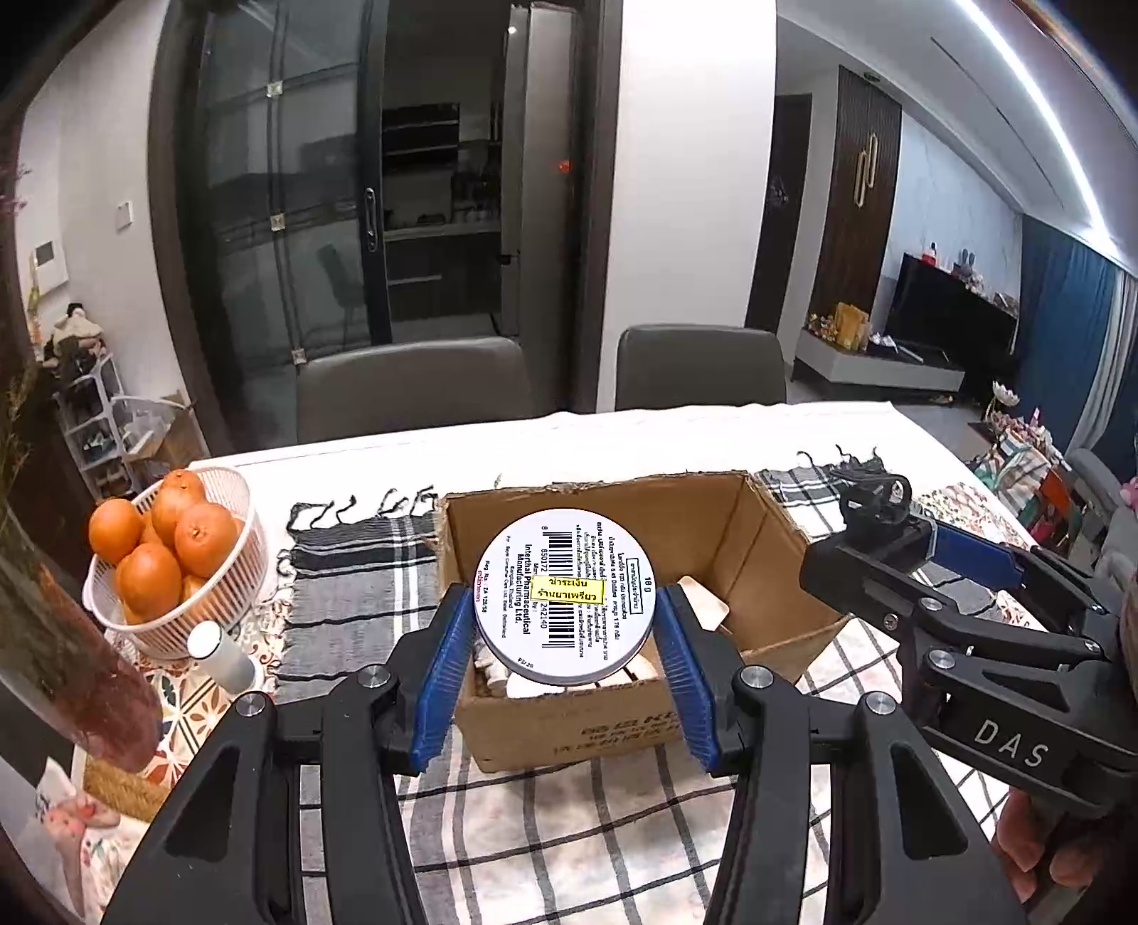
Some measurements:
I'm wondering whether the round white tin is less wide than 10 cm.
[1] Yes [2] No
[1] Yes
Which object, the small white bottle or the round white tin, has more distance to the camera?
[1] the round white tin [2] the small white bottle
[2] the small white bottle
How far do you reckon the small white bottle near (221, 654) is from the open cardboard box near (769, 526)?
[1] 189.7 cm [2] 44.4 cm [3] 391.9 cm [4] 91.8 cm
[2] 44.4 cm
